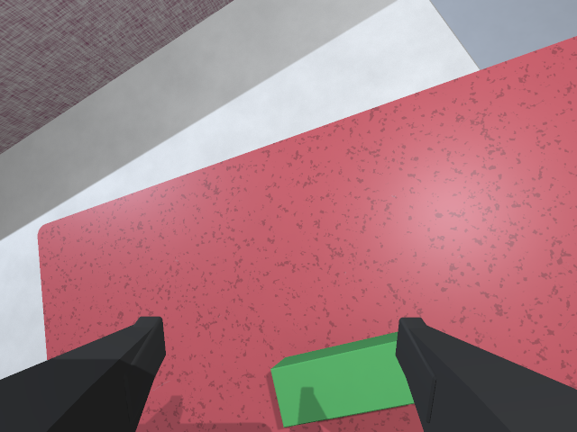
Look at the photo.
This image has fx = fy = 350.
Tell me the distance from the camera to the box at pixel 341,381. Give it in inches. 9.9 inches
Tell me the distance from the camera to the surface at 250,412. Give it in inches. 12.1 inches
Tell me the distance from the camera to the surface at 453,89. Give it in inches. 12.0 inches
Tell me the distance from the camera to the surface at 73,66. Give it in inches. 20.2 inches
Tell me the distance from the camera to the surface at 151,184. Give it in inches. 14.8 inches
Tell me the distance from the camera to the surface at 421,252. Give it in inches. 11.5 inches
Estimate how far from the lens the surface at 110,110 is. Give it in inches. 16.0 inches
Determine whether the surface at 388,139 is positioned at a distance of less than 5 inches from the camera. no
